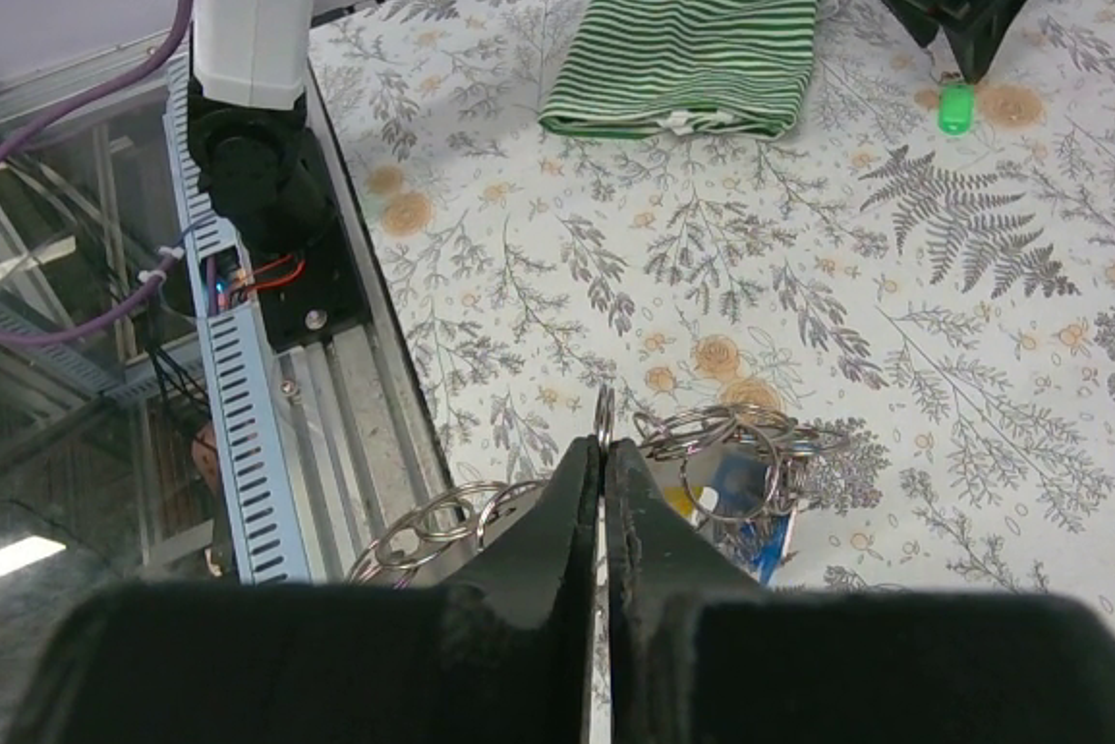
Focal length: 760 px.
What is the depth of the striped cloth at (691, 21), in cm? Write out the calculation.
Physical size ≈ 18.4 cm
Opposite edges: (586, 15), (814, 28)
Size in the image = √((814 - 586)² + (28 - 15)²) = 228 px
Depth = focal length × physical size / size in the image = 760 × 18.4 / 228 = 61.3 cm
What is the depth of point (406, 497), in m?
0.453
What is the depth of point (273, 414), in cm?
48.9
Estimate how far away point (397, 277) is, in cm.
53.2
